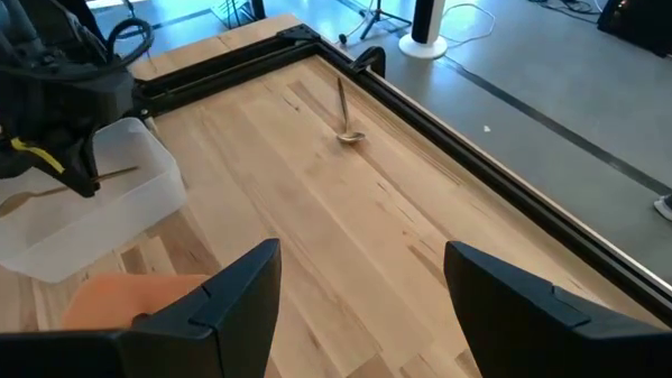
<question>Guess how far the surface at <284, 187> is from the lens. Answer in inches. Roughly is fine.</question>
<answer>~18 inches</answer>
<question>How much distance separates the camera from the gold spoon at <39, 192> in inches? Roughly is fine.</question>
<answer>~18 inches</answer>
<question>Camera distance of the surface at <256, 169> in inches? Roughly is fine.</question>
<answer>~19 inches</answer>
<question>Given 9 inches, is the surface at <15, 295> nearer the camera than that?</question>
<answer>no</answer>
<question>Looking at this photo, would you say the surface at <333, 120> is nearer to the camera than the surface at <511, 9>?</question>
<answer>yes</answer>
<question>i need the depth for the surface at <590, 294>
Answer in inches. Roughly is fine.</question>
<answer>~14 inches</answer>
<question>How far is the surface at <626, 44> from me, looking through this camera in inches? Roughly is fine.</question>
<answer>~90 inches</answer>
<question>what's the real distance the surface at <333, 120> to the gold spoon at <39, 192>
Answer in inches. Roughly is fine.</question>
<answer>~15 inches</answer>
